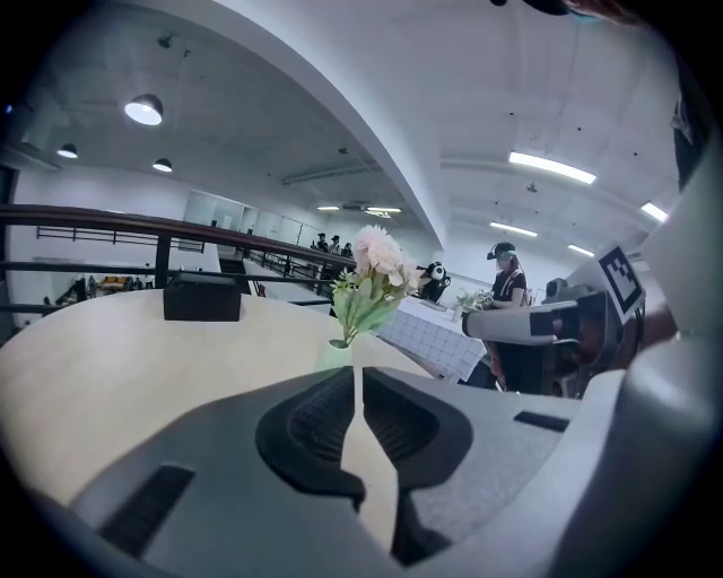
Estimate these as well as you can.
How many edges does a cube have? Twelve edges
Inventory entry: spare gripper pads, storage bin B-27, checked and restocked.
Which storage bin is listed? The listed storage bin is B-27.
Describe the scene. A gripper with dark fingers reaches over a pale tabletop in a large white indoor space with a railing and ceiling lights. Pale blooms with green leaves stand ahead of it, near a dark box. In the background, a person in dark clothing wears a headset beside a table with a checked cloth.
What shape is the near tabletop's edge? Curved, rounded
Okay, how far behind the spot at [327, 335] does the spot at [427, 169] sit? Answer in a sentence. The spot at [427, 169] is 191.3 centimetres farther back.
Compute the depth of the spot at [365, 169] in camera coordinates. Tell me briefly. 355.4 centimetres.
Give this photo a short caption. A robot gripper faces a small floral arrangement on a table in a bright indoor hall.
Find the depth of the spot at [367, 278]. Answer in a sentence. Its depth is about 21.5 centimetres.
